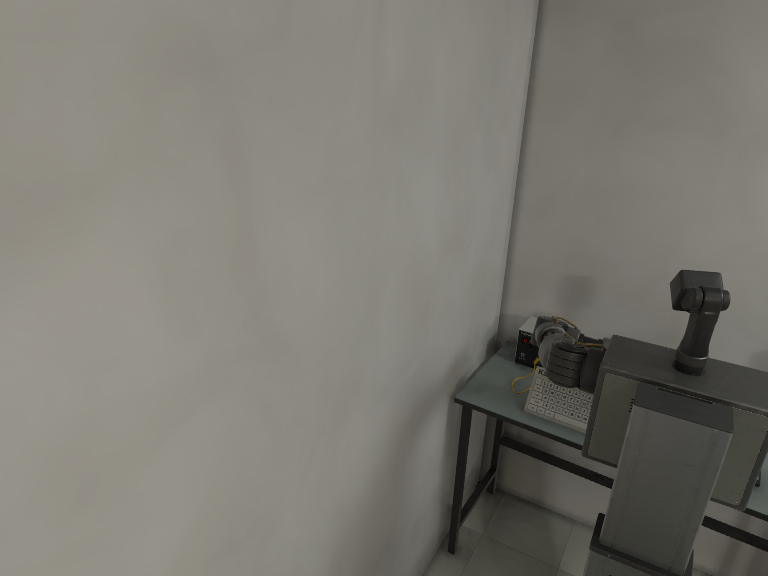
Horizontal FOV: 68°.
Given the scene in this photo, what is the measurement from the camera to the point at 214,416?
3.114ft

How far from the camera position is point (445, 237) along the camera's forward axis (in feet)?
5.449

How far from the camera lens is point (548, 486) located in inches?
100.98

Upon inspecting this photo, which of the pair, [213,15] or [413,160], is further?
[413,160]

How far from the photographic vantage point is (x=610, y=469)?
2376 millimetres

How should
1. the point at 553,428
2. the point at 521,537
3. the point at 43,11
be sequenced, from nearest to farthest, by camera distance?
the point at 43,11, the point at 553,428, the point at 521,537

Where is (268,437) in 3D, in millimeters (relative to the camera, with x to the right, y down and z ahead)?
(-224, 290, 1102)

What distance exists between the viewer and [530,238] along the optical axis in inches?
86.71

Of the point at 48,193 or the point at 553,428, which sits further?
the point at 553,428

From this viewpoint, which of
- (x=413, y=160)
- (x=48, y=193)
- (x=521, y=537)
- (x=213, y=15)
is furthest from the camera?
(x=521, y=537)

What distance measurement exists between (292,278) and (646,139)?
1.413 metres

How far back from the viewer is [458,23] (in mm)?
1410

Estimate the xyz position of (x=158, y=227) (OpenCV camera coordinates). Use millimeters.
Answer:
(-302, -81, 761)

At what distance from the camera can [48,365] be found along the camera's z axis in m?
0.669

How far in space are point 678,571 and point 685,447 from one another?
0.324 m

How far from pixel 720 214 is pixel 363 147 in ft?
4.368

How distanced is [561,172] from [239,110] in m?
1.497

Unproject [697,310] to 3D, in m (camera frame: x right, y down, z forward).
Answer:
(0.676, 0.048, 1.223)

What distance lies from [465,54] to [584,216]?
0.854 meters

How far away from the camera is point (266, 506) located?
45.40 inches

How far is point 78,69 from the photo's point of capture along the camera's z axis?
2.033 feet

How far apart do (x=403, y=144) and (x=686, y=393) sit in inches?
32.57

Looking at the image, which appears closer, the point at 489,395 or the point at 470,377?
the point at 489,395
